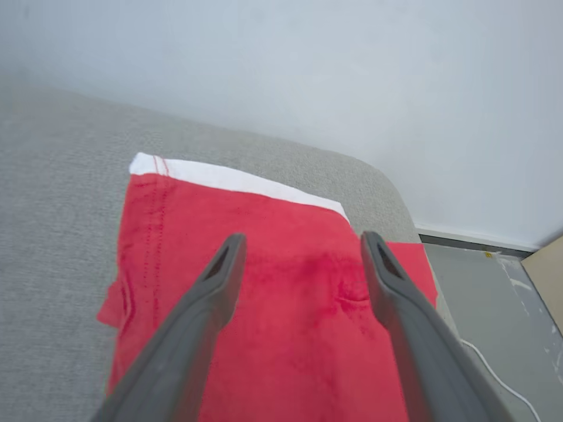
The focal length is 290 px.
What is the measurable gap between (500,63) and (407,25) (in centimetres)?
17.8

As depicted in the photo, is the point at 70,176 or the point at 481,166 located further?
the point at 481,166

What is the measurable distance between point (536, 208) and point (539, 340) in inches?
15.48

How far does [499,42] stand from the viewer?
1.358ft

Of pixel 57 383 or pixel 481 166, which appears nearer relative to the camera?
pixel 57 383

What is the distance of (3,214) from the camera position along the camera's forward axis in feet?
0.629

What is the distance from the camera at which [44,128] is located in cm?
25.2

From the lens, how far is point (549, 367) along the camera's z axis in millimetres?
662

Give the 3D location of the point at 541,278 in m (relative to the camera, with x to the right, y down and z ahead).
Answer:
(0.835, 0.215, 0.809)

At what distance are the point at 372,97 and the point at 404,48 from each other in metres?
0.085

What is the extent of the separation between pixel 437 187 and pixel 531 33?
32.7 centimetres

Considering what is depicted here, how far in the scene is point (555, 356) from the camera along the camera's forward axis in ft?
2.262

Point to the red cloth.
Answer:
(289, 328)

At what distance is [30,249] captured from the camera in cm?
18.2

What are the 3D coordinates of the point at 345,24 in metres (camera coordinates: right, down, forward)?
(0.090, -0.262, 0.408)

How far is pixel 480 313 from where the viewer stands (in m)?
0.739

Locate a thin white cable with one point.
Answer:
(487, 365)

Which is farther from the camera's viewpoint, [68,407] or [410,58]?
[410,58]

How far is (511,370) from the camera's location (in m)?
0.640
